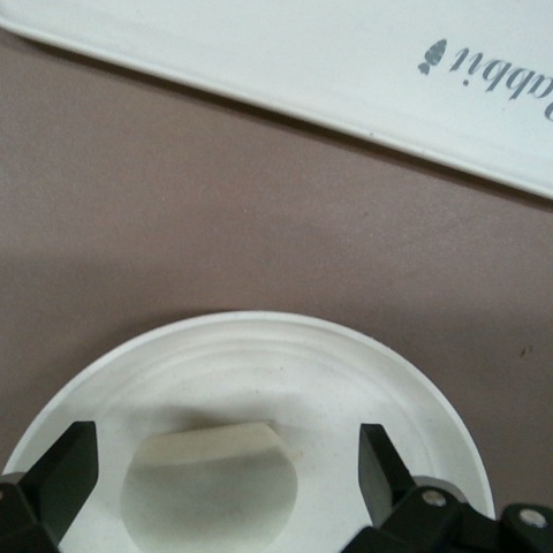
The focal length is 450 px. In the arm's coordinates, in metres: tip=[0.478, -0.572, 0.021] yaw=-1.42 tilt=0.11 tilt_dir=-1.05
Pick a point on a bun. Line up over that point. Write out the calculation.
Bun: pixel (212, 447)
Going straight down, the gripper lands at: (227, 449)
Error right in the image ≈ -0.006 m
Error up in the image ≈ 0.001 m
Image right, in the arm's axes = (cos(yaw), sin(yaw)) = (cos(-1.42), sin(-1.42)) = (0.150, -0.989)
Image up, in the arm's axes = (-sin(yaw), cos(yaw)) = (0.989, 0.150)
Move = error right * image right + error up * image up = -0.006 * (0.150, -0.989) + 0.001 * (0.989, 0.150) = (0.000, 0.006) m
Goal = tip + move = (0.478, -0.572) + (0.000, 0.006) = (0.478, -0.566) m
Distance to move = sqrt(0.000^2 + 0.006^2) = 0.006 m
Lined up already (within 0.02 m)? 0.006 < 0.02, so yes
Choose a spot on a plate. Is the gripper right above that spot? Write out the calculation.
Plate: pixel (391, 381)
Going straight down, the gripper lands at: (227, 449)
Error right in the image ≈ 0.067 m
Error up in the image ≈ 0.019 m
Image right, in the arm's axes = (cos(yaw), sin(yaw)) = (cos(-1.42), sin(-1.42)) = (0.150, -0.989)
Image up, in the arm's axes = (-sin(yaw), cos(yaw)) = (0.989, 0.150)
Move = error right * image right + error up * image up = 0.067 * (0.150, -0.989) + 0.019 * (0.989, 0.150) = (0.029, -0.063) m
Goal = tip + move = (0.478, -0.572) + (0.029, -0.063) = (0.507, -0.635) m
Distance to move = sqrt(0.029^2 + (-0.063)^2) = 0.069 m
Lined up (within 0.02 m)? 0.069 >= 0.02, so no
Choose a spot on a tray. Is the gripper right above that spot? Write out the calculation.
Tray: pixel (345, 59)
Going straight down, the gripper lands at: (227, 449)
Error right in the image ≈ 0.052 m
Error up in the image ≈ 0.151 m
Image right, in the arm's axes = (cos(yaw), sin(yaw)) = (cos(-1.42), sin(-1.42)) = (0.150, -0.989)
Image up, in the arm's axes = (-sin(yaw), cos(yaw)) = (0.989, 0.150)
Move = error right * image right + error up * image up = 0.052 * (0.150, -0.989) + 0.151 * (0.989, 0.150) = (0.157, -0.029) m
Goal = tip + move = (0.478, -0.572) + (0.157, -0.029) = (0.635, -0.601) m
Distance to move = sqrt(0.157^2 + (-0.029)^2) = 0.160 m
Lined up (within 0.02 m)? 0.160 >= 0.02, so no
